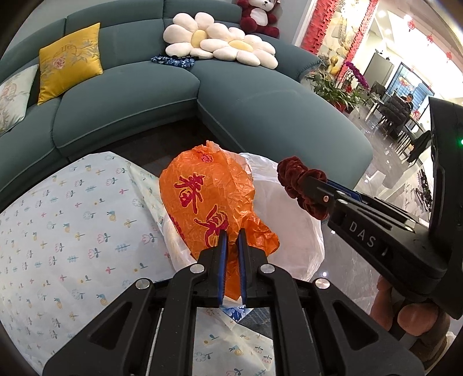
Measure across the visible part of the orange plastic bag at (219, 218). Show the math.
True size ~ 6.4 cm
Edge pixels: (184, 241), (253, 198)
Apparent size = sqrt((253 - 184)**2 + (241 - 198)**2) = 81 px
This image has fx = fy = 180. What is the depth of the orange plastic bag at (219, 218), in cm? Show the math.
Depth = focal length * true size / apparent size = 180 * 6.4 / 81 = 14.2 cm
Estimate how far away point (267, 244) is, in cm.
13.0
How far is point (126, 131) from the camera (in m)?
0.66
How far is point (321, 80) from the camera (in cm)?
129.1
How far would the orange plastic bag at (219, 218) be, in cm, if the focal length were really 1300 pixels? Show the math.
Depth = focal length * true size / apparent size = 1300 * 6.4 / 81 = 102.7 cm
